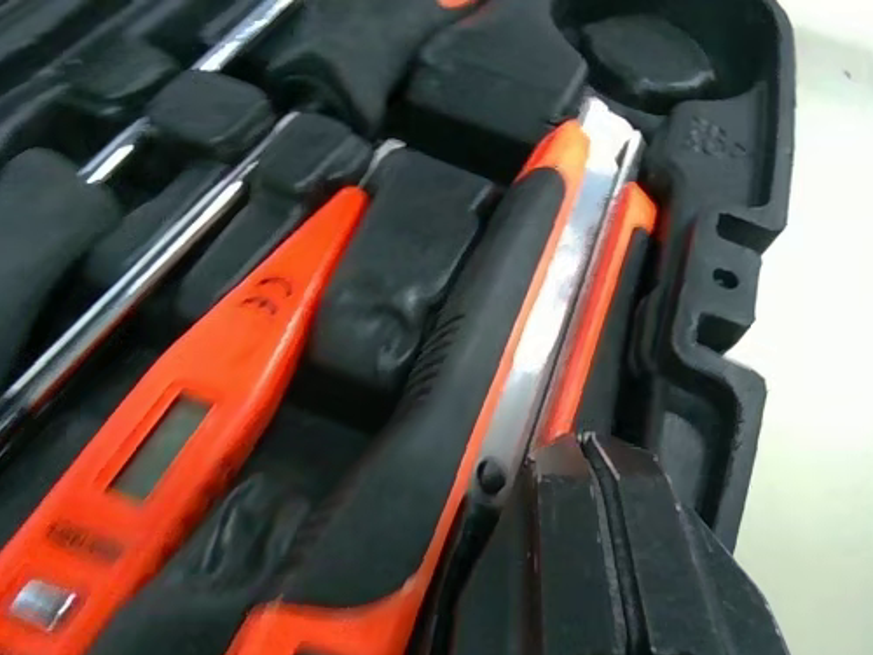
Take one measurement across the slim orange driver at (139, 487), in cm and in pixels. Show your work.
Physical span ≈ 1.7 cm
Edge pixels: (85, 448), (193, 526)
Span in the image = √((193 - 85)² + (526 - 448)²) = 133 px
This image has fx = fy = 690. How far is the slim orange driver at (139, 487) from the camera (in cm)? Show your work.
Distance from the camera = focal length · physical span / span in the image = 690 · 1.7 / 133 = 8.8 cm
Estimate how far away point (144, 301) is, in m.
0.106
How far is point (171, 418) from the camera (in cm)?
9.1
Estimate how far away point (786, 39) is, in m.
0.162
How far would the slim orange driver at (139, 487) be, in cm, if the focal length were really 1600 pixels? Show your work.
Distance from the camera = focal length · physical span / span in the image = 1600 · 1.7 / 133 = 20.5 cm
